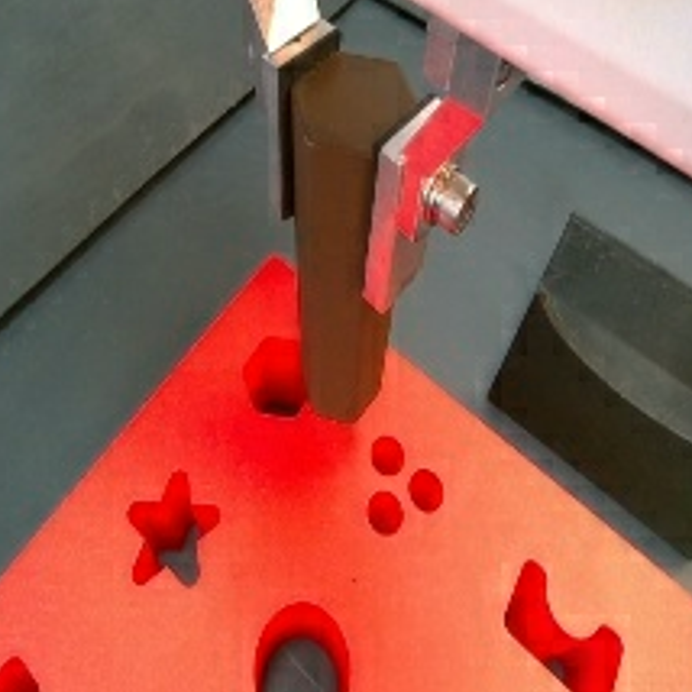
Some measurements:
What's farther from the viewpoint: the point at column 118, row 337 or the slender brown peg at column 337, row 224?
point at column 118, row 337
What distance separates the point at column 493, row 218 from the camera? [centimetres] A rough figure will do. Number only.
37
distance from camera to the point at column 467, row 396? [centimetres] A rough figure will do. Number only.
30
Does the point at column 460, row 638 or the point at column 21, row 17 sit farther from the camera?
point at column 21, row 17
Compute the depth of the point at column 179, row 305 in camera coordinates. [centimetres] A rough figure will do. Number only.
31
